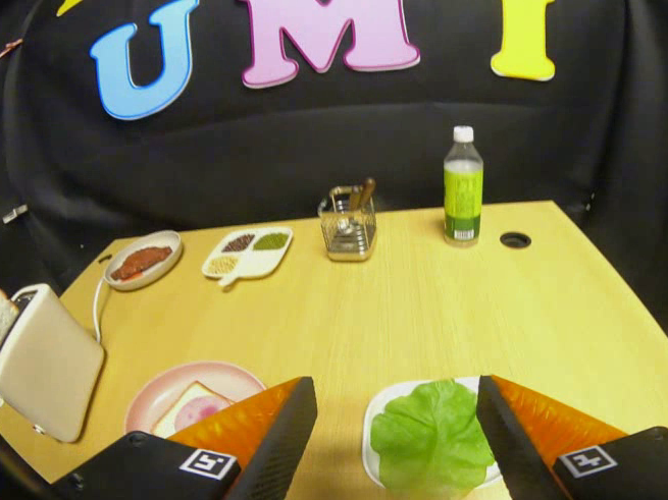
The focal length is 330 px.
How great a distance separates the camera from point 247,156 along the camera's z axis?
71.5 cm

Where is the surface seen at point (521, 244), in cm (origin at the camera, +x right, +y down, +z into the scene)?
(32.2, -1.0, 51.4)

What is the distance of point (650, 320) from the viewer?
285 millimetres

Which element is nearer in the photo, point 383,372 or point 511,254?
point 383,372

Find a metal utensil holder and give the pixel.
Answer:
(347, 225)

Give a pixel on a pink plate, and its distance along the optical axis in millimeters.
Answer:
(168,391), 335 millimeters

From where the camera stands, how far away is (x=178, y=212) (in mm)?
811

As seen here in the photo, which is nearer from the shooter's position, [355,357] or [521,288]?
[355,357]

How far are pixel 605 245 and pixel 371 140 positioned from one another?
74.1cm

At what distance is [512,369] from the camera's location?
30.2 centimetres

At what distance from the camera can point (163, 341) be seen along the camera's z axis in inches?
17.60

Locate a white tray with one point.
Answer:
(368, 453)

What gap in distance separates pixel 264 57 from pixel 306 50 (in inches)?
3.49

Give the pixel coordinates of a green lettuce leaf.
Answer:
(431, 441)

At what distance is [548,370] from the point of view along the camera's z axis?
0.285 metres

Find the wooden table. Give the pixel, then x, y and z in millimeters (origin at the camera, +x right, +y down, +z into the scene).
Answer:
(403, 317), at (87, 100, 418)

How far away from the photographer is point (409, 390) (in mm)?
307

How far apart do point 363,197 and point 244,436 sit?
1.333 feet

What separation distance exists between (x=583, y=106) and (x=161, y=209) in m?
1.110

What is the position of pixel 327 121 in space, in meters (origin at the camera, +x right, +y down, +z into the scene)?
(-0.023, -0.308, 0.659)

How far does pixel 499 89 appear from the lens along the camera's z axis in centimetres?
57.7

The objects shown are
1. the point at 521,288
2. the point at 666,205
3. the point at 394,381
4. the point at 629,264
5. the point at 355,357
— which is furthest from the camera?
the point at 629,264

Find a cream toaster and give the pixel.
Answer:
[44,360]
